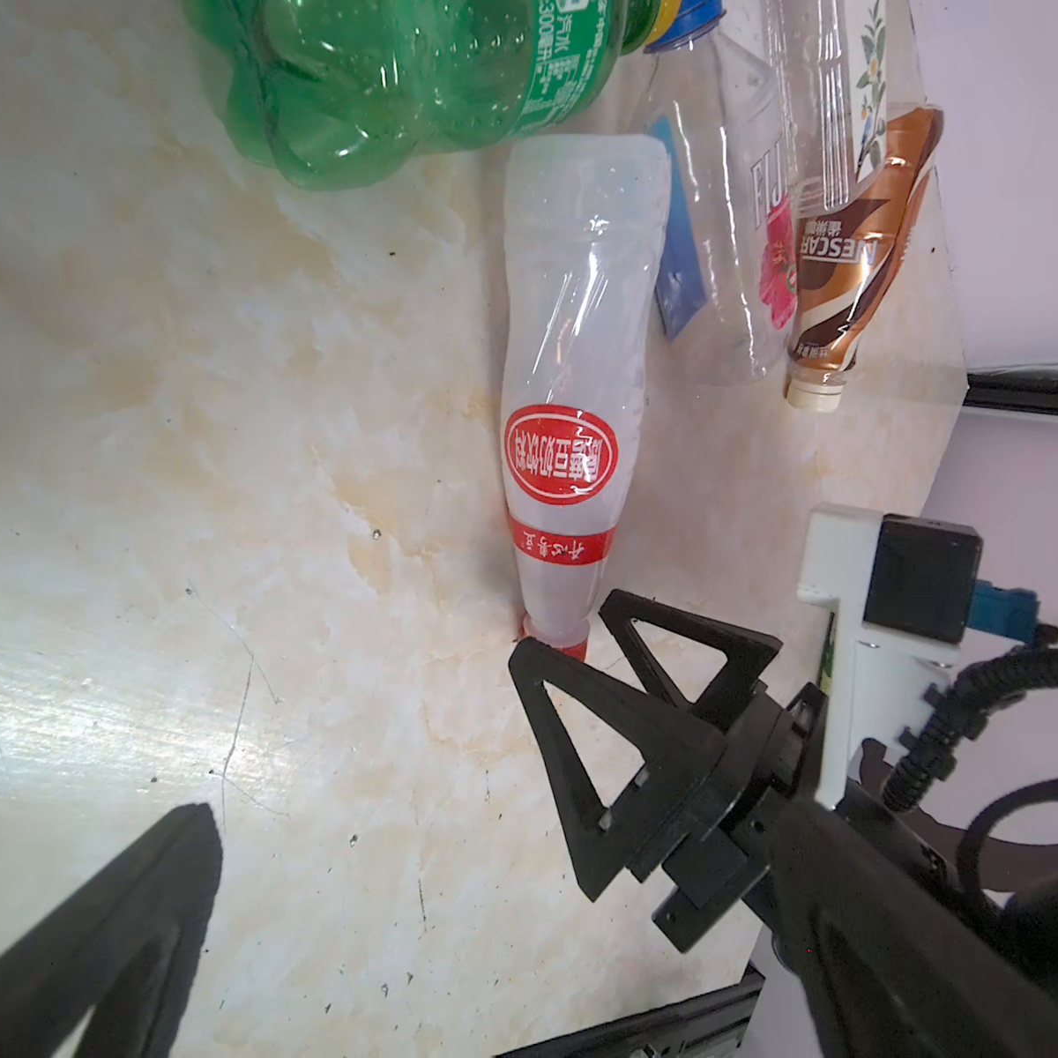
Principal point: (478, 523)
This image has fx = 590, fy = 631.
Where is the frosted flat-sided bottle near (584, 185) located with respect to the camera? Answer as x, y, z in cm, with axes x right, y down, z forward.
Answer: (2.8, -8.8, 17.6)
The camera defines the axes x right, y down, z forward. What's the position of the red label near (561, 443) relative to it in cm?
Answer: (2.5, -2.0, 21.3)
